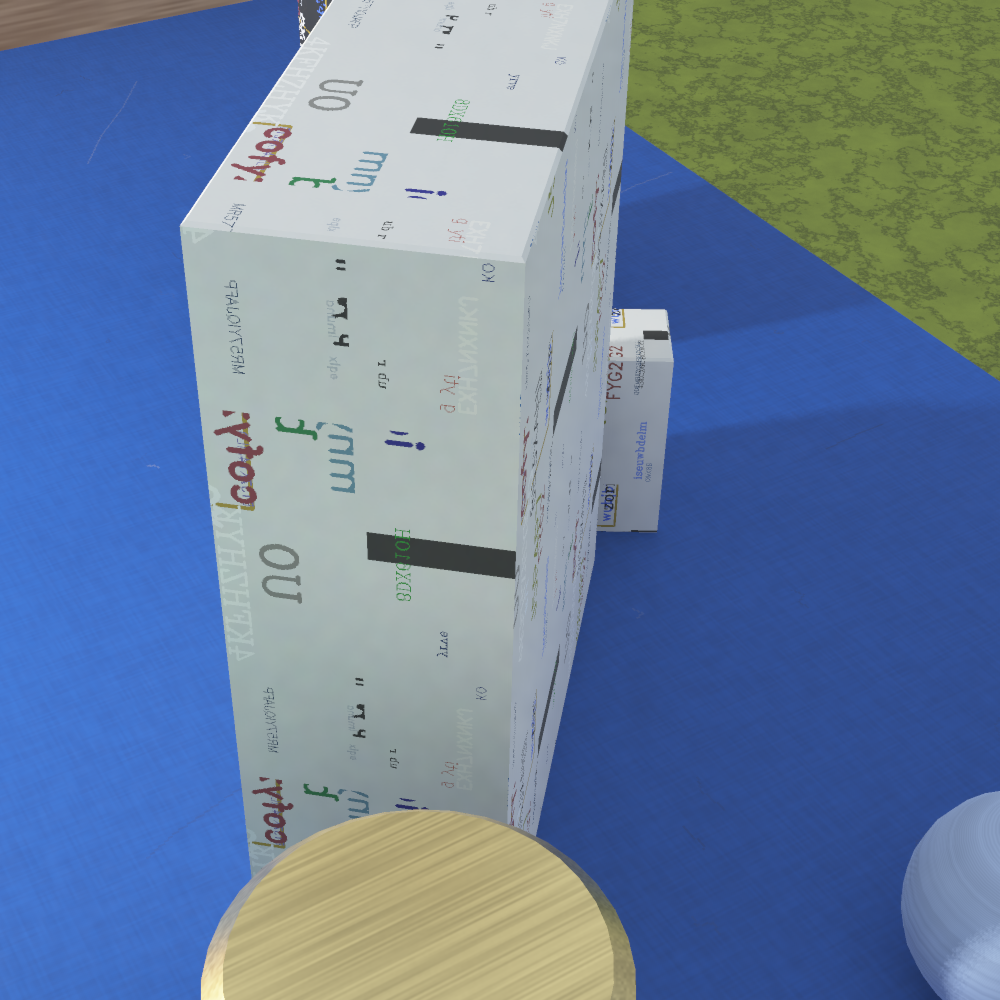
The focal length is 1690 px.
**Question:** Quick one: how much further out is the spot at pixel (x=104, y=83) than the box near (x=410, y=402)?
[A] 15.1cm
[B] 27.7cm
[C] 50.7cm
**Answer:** C

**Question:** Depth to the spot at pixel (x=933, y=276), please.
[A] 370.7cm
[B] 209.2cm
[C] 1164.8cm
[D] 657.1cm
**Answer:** B

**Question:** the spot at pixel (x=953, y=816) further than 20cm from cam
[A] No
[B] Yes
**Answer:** B

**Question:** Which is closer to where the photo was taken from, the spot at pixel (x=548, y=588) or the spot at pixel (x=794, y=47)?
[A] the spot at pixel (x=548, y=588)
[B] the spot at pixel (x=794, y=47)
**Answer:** A

